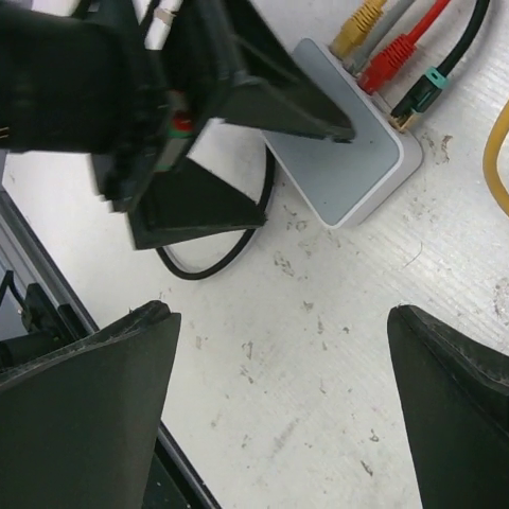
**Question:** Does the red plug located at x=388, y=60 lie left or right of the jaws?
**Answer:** right

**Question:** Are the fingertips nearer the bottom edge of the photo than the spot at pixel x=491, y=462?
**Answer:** no

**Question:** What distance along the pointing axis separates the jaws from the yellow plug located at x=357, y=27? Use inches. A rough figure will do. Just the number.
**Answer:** 7

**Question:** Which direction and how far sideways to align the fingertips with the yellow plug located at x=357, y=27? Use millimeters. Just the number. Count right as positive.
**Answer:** +41

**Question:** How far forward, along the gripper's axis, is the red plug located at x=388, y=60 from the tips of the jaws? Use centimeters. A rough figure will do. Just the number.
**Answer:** 16

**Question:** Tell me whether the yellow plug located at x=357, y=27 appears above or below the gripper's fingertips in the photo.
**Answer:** above

